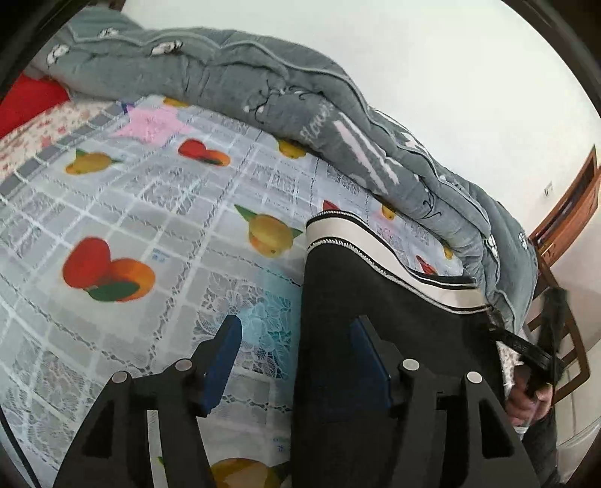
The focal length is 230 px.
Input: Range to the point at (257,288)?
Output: 19.0 centimeters
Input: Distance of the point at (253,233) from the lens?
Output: 22.9 centimeters
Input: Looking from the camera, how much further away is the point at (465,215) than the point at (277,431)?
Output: 33.9 centimeters
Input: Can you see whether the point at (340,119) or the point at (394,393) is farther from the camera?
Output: The point at (340,119)
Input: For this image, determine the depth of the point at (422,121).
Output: 58.4 centimeters
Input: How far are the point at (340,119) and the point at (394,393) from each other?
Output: 42.4 centimeters
